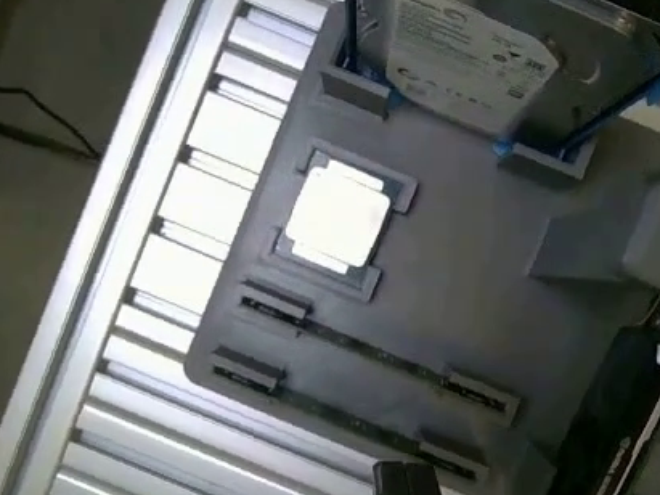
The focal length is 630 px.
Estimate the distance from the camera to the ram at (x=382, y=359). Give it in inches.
12.4
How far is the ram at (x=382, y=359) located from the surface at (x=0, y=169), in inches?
43.7
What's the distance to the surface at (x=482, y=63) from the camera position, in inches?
9.1
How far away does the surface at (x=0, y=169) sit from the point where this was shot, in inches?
47.3
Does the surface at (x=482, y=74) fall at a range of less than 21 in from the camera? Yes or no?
Yes
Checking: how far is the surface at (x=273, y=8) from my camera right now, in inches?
13.1
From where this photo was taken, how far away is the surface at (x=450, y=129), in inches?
12.5
